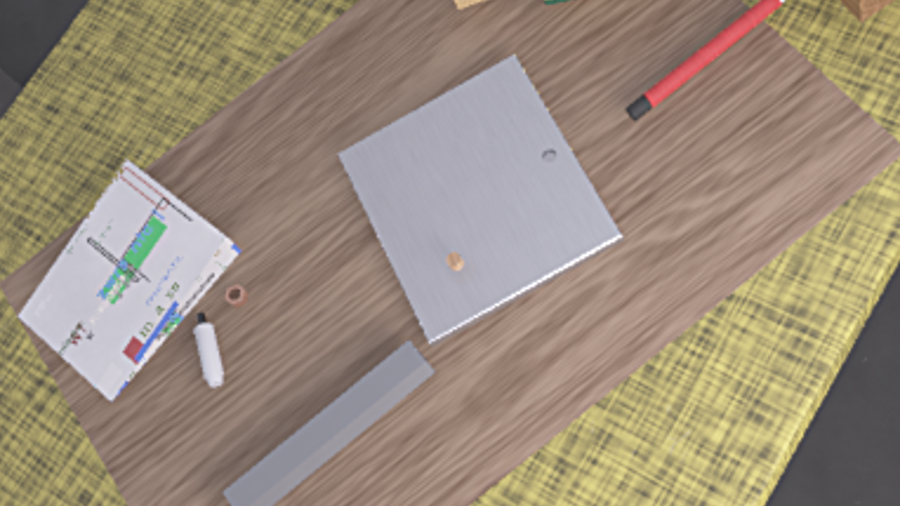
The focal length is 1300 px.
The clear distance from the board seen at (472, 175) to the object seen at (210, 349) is 12.3 cm.
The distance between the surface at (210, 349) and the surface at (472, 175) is 20.3 cm.
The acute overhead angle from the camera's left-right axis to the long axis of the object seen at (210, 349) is 74 deg.
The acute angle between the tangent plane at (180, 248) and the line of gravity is 80 deg.
